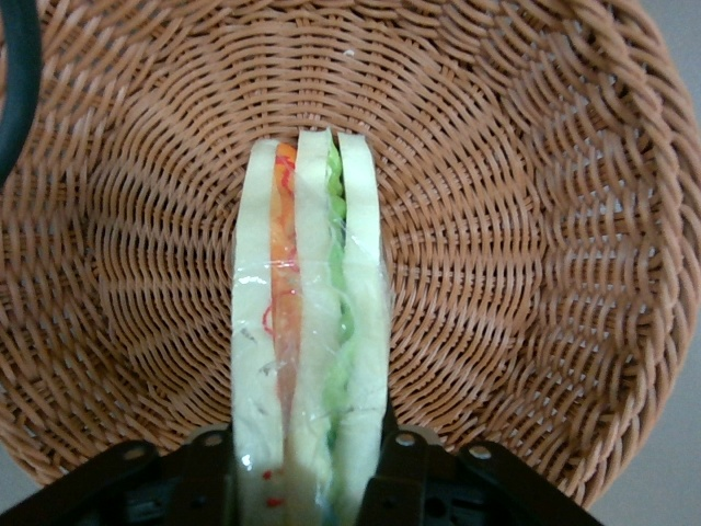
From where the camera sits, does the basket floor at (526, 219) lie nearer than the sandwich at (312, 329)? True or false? false
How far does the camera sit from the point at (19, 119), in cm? It's 16.3 cm away.
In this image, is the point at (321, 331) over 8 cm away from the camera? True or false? true
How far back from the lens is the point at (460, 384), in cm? It's roughly 20.2 cm from the lens.
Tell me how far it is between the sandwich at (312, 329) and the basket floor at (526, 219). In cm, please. ~11.5 cm
